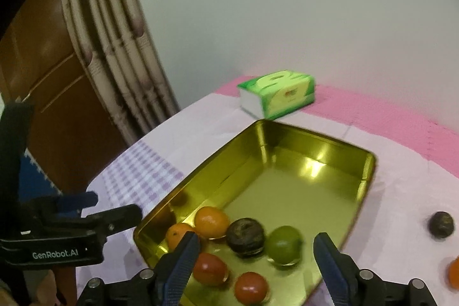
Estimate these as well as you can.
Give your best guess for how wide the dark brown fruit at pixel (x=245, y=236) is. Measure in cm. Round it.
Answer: 4 centimeters
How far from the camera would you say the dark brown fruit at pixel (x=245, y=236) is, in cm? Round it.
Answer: 18 centimeters
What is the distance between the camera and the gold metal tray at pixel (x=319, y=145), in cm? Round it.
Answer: 24 centimeters
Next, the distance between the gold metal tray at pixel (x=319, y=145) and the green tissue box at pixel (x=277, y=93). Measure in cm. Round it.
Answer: 15 centimeters
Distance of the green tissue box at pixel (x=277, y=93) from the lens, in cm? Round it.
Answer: 33 centimeters
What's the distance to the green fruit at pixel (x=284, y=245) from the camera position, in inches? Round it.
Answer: 6 inches
